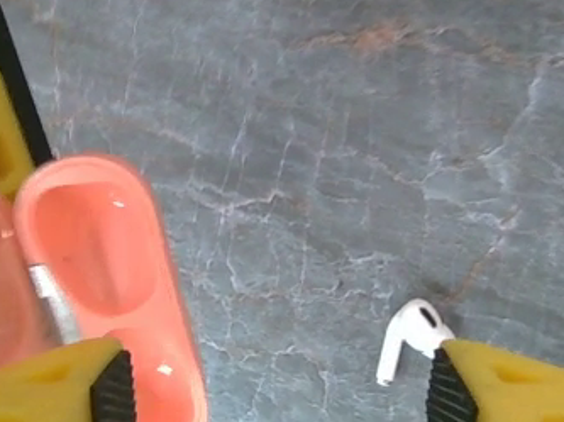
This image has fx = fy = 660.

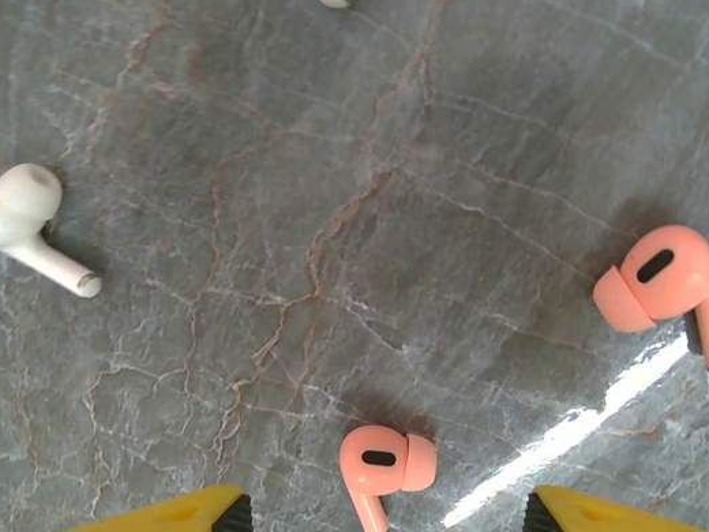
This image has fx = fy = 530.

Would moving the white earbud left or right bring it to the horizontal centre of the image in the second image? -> Right.
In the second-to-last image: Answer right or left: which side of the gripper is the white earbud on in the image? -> Right.
